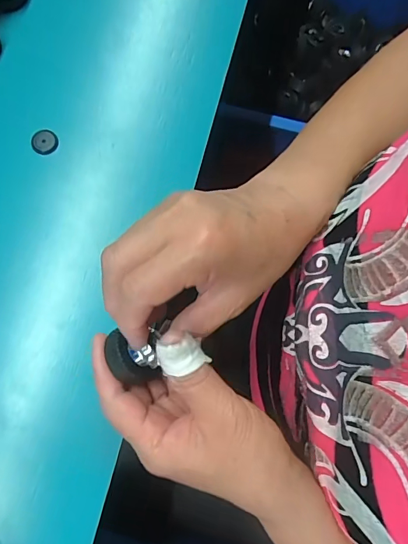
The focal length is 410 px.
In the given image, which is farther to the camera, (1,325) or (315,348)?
(1,325)

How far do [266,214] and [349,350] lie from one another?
9.0cm

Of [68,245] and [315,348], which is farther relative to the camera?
[68,245]

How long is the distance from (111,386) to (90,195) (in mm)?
161

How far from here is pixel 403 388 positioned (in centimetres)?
20.0

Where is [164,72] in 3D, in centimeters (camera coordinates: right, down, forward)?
(-3.6, -17.4, 36.6)

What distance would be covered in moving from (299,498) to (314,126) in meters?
0.236

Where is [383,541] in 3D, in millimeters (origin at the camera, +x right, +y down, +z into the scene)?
(85, 130, 201)

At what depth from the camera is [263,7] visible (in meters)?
0.682

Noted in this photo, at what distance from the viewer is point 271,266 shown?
0.225 metres

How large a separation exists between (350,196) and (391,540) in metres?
0.182

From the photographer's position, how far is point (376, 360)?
0.719ft

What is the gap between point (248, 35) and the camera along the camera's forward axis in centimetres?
65.8

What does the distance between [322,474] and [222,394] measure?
0.081 m

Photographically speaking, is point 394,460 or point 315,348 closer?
point 394,460

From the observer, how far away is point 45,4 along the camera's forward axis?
1.256ft

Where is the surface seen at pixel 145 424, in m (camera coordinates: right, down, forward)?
(-0.034, 0.087, 0.226)

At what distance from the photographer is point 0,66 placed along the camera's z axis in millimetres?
361

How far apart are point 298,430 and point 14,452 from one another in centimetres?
20.1

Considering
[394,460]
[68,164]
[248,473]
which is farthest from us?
[68,164]

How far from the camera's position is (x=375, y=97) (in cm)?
30.3

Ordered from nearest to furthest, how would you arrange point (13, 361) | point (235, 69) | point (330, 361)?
point (330, 361), point (13, 361), point (235, 69)

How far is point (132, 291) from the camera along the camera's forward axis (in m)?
0.201
